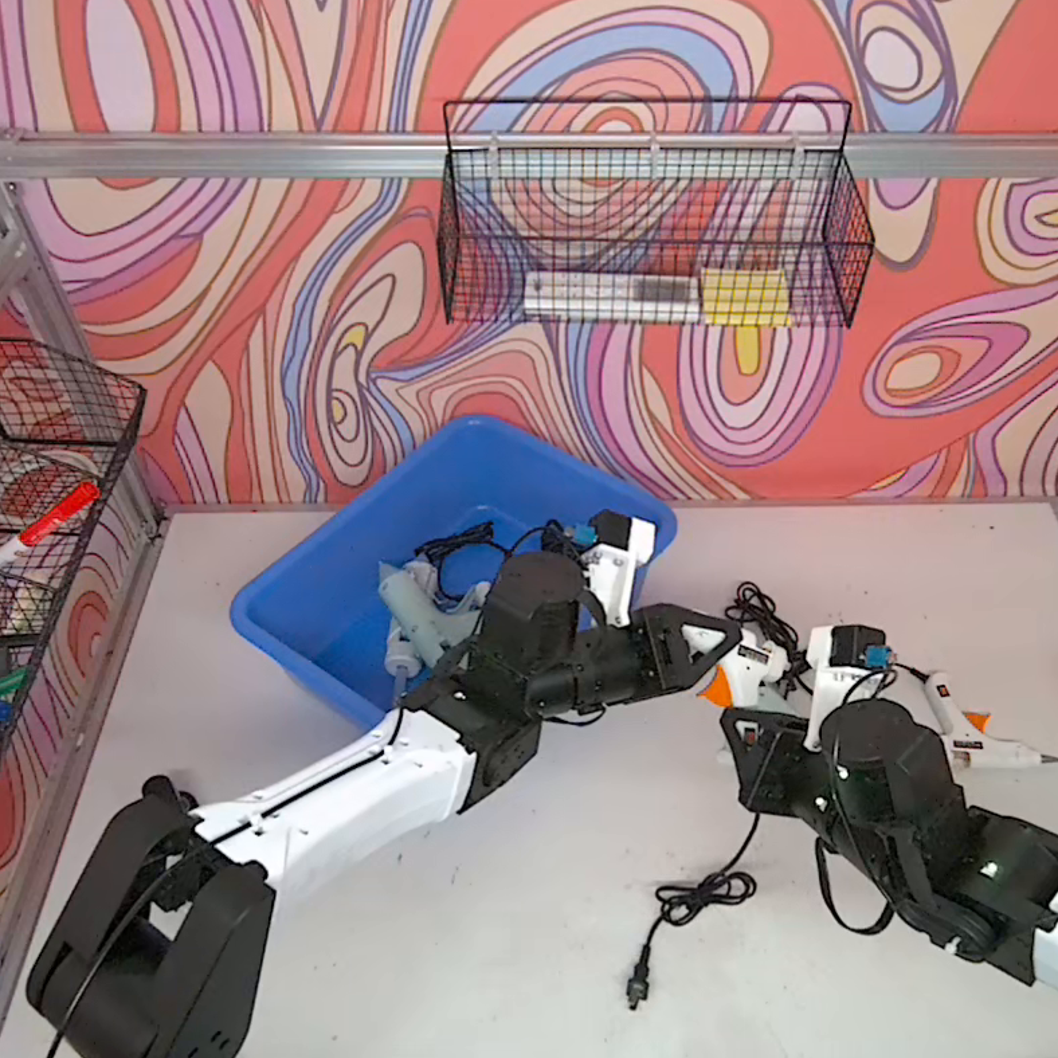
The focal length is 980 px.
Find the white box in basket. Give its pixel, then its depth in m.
(635, 296), 0.848 m
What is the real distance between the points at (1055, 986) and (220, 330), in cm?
98.6
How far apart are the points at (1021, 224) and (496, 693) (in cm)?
74.8
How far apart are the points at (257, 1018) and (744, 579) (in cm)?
76.7
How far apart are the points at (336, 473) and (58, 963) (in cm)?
82.6
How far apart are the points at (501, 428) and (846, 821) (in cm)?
68.1
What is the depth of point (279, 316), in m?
1.064
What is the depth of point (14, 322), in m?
0.992
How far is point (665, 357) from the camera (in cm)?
111.5
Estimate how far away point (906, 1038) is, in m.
0.832
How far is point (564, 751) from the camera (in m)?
1.010
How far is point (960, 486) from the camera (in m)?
1.267
